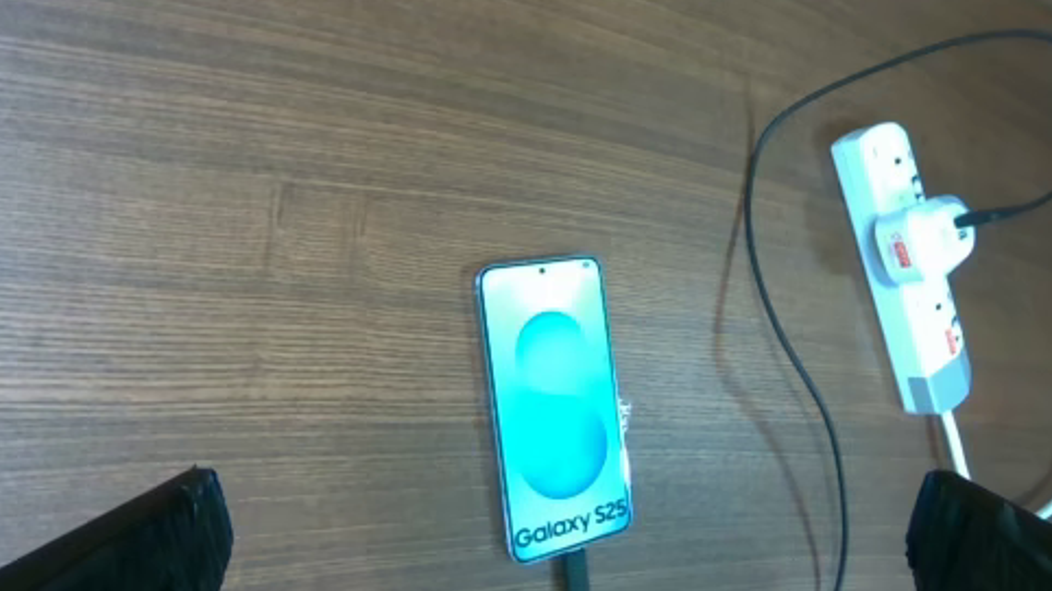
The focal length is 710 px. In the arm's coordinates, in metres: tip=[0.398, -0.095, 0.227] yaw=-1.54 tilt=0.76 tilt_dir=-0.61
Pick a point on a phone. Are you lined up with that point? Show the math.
Phone: pixel (559, 432)
Spot straight below the gripper: (295, 397)
Error right in the picture ≈ 0.127 m
Error up in the picture ≈ -0.020 m
Picture right, in the arm's axes = (cos(yaw), sin(yaw)) = (cos(-1.54), sin(-1.54)) = (0.031, -1.000)
Picture up, in the arm's axes = (-sin(yaw), cos(yaw)) = (1.000, 0.031)
Move = error right · picture right + error up · picture up = 0.127 · (0.031, -1.000) + (-0.020) · (1.000, 0.031) = (-0.016, -0.128) m
New position = tip + move = (0.398, -0.095) + (-0.016, -0.128) = (0.382, -0.223) m
Length of the move = √((-0.016)² + (-0.128)²) = 0.129 m
Lined up (within 0.02 m)? 0.129 ≥ 0.02, so no
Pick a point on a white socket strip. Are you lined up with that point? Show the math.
White socket strip: pixel (874, 158)
Spot straight below the gripper: (295, 397)
Error right in the picture ≈ 0.359 m
Error up in the picture ≈ 0.155 m
Picture right, in the arm's axes = (cos(yaw), sin(yaw)) = (cos(-1.54), sin(-1.54)) = (0.031, -1.000)
Picture up, in the arm's axes = (-sin(yaw), cos(yaw)) = (1.000, 0.031)
Move = error right · picture right + error up · picture up = 0.359 · (0.031, -1.000) + 0.155 · (1.000, 0.031) = (0.166, -0.354) m
New position = tip + move = (0.398, -0.095) + (0.166, -0.354) = (0.564, -0.449) m
Length of the move = √(0.166² + (-0.354)²) = 0.391 m
Lined up (within 0.02 m)? 0.391 ≥ 0.02, so no
